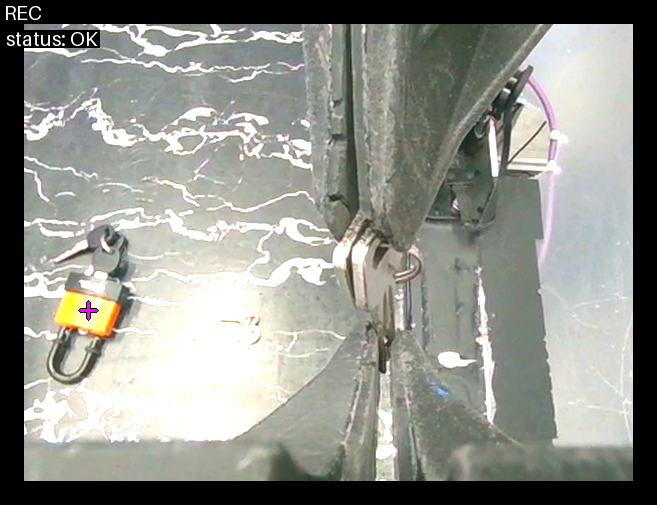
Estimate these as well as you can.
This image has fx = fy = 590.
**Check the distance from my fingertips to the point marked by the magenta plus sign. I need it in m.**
0.387 m

